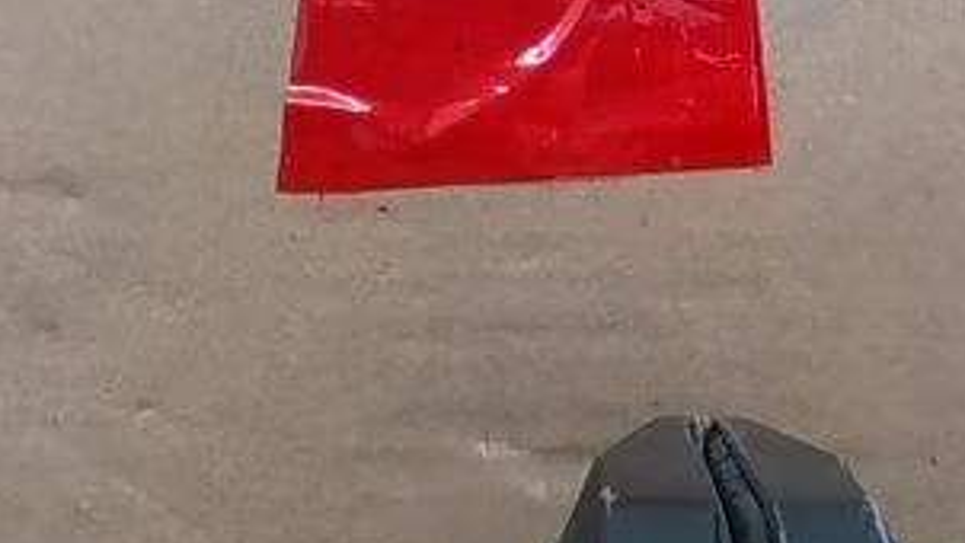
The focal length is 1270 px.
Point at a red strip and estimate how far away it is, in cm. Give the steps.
Position in the image: (496, 30)
Opposite edges: (295, 41), (755, 22)
Apparent size = √((755 − 295)² + (41 − 22)²) = 460 px
Actual size ≈ 4.2 cm
Distance = focal length × actual size ÷ apparent size = 1270 × 4.2 ÷ 460 = 11.6 cm
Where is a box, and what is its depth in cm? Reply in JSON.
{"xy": [113, 490], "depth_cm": 10.0}
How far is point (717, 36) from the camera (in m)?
0.114
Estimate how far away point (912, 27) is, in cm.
12.6
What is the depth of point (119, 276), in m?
0.120
